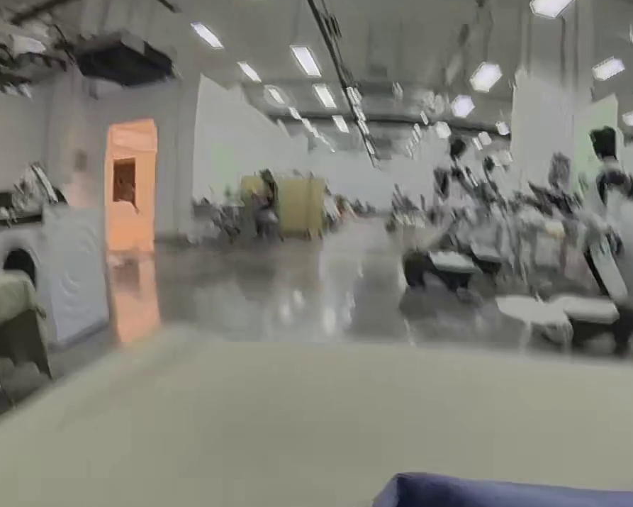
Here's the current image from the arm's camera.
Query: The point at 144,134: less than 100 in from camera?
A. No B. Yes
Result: A
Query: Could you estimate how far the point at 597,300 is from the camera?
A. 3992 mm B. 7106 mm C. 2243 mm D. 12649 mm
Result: C
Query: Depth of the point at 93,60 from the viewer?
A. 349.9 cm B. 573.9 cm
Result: B
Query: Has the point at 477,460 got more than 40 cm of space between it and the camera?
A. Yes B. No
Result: A
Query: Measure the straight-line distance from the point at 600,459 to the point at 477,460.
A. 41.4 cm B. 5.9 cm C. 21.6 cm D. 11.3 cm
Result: C
